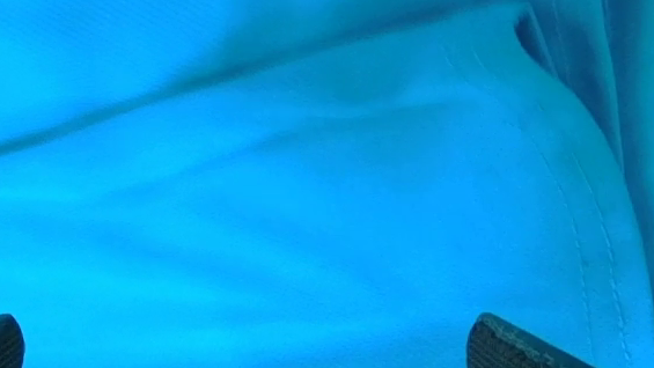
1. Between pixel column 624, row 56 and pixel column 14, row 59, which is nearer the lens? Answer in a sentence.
It looks like pixel column 624, row 56 is nearer.
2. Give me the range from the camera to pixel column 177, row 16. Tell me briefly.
7.7 inches or so.
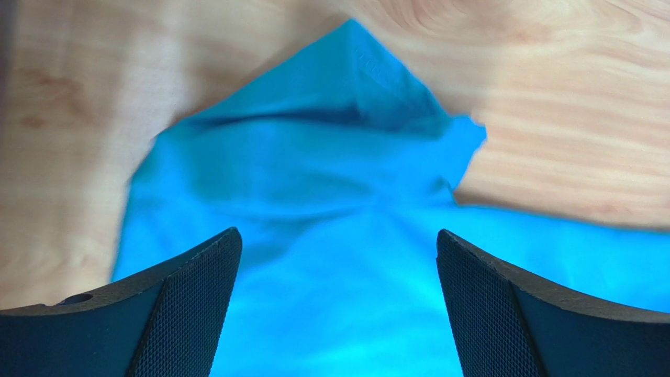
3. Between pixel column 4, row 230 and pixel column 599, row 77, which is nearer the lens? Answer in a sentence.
It looks like pixel column 4, row 230 is nearer.
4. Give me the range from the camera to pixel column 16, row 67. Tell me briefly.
5.4 inches or so.
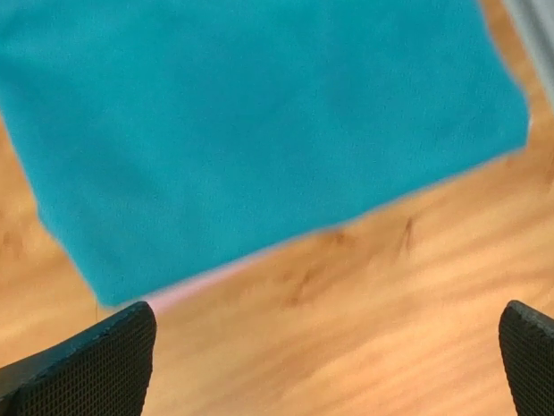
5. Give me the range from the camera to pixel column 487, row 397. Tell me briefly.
12.4 inches or so.
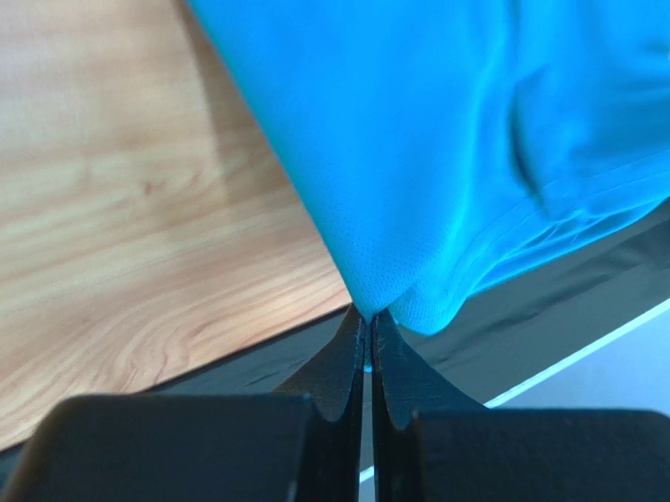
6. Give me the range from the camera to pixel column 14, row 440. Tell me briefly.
7.0 inches or so.
